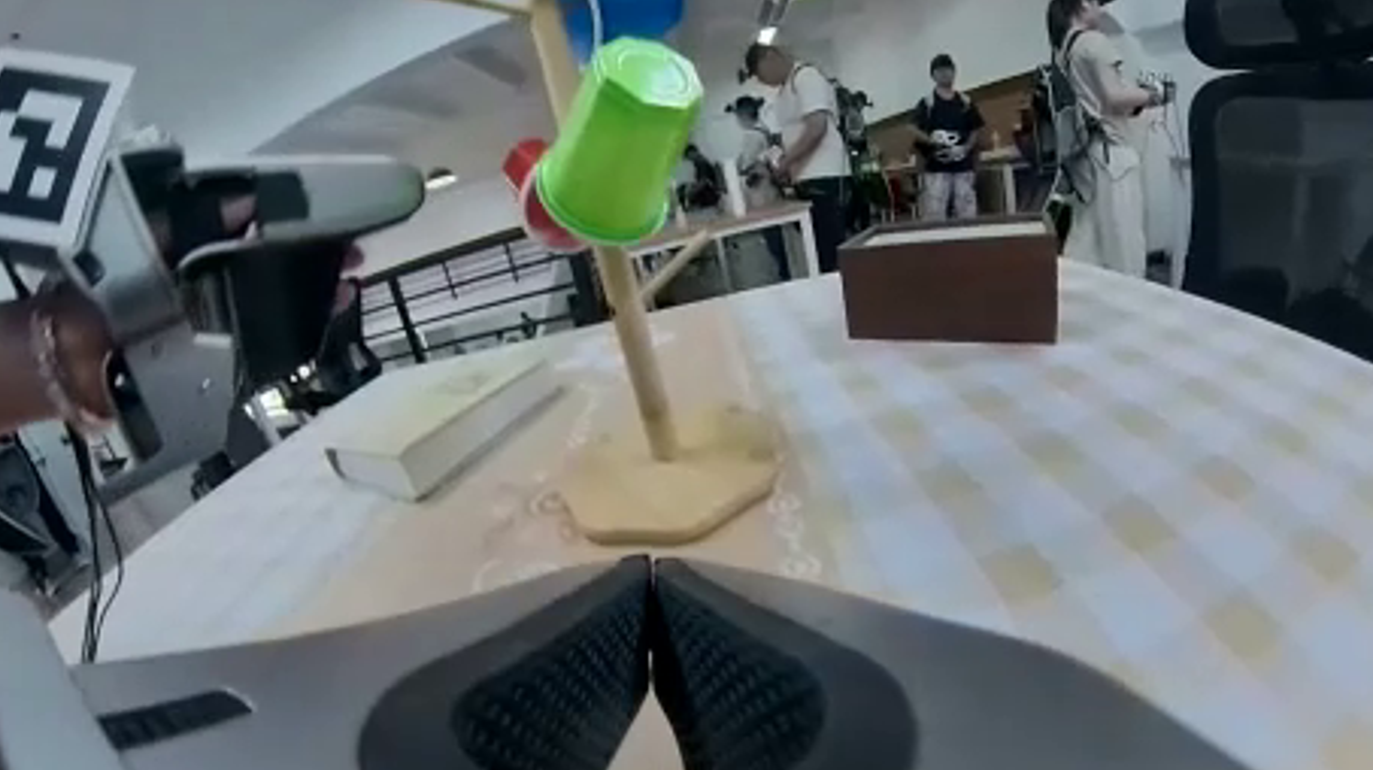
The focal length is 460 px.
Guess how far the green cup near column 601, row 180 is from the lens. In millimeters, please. 203 mm.
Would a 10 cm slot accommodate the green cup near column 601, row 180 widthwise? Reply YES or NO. YES.
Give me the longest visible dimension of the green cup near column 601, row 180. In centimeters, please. 9.6 cm.
